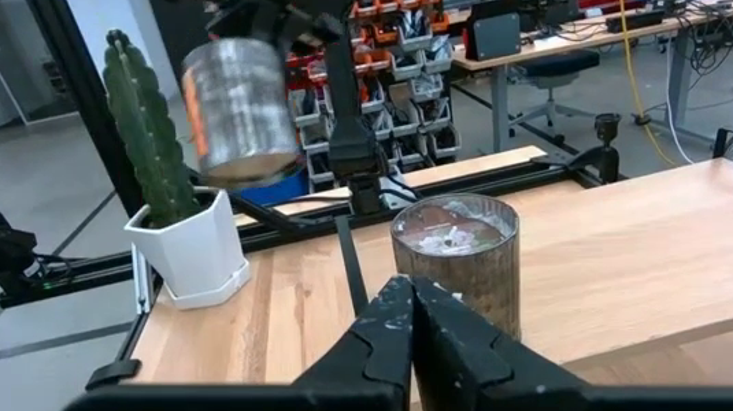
In this photo, the way the held jar at pixel column 241, row 108 must go, left or right, to reach the grey jar at pixel column 455, row 265 is right.
To reach the cactus, the grey jar at pixel column 455, row 265 would have to move horizontally in the image, toward the left.
the held jar at pixel column 241, row 108 is the destination; in depth from the camera, the cactus goes closer
In this shot, the vertical image direction of the grey jar at pixel column 455, row 265 with respect to the cactus is down.
the on-screen vertical direction for getting the held jar at pixel column 241, row 108 to the grey jar at pixel column 455, row 265 is down
Pushing the cactus to the grey jar at pixel column 455, row 265 moves it, in depth from the camera, closer
